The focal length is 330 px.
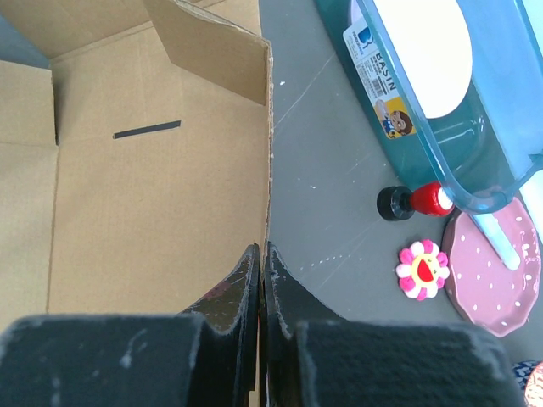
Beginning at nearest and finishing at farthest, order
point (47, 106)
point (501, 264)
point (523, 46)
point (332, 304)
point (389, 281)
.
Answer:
point (47, 106) < point (332, 304) < point (389, 281) < point (523, 46) < point (501, 264)

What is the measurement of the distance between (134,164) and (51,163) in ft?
0.264

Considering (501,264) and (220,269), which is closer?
(220,269)

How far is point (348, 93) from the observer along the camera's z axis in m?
0.381

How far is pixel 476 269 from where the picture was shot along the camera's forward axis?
0.439 metres

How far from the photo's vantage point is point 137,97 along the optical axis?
0.705 feet

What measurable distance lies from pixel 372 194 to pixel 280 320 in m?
0.337

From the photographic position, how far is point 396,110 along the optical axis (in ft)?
1.102

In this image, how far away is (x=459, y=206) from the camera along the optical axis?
0.333 m

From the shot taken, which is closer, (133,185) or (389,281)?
(133,185)

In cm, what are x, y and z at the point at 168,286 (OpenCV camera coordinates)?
(-6.1, 4.7, 19.5)

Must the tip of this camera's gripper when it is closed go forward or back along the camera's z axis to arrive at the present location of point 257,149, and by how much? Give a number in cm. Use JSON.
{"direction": "forward", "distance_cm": 3.1}

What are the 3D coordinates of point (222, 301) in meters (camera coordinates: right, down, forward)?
(-0.012, 0.024, 0.085)

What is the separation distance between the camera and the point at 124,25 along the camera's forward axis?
8.43 inches

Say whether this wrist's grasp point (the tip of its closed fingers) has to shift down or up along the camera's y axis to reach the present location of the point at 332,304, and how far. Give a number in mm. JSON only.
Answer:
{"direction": "down", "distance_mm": 84}

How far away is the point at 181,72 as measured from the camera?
0.201m

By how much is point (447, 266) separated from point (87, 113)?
41.1cm

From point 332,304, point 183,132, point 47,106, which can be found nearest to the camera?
point 183,132

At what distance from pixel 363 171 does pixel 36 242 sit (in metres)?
0.318

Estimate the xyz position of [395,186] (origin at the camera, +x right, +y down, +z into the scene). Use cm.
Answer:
(14.2, -2.2, 37.8)

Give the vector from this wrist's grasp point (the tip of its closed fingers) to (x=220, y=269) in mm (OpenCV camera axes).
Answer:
(-24, 14, 32)

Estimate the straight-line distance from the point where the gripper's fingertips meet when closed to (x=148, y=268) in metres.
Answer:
0.091

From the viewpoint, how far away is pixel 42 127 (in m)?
0.238

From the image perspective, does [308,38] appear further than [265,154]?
Yes

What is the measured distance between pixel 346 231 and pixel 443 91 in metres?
0.224

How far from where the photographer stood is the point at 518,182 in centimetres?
37.1

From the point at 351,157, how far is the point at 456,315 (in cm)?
25.5
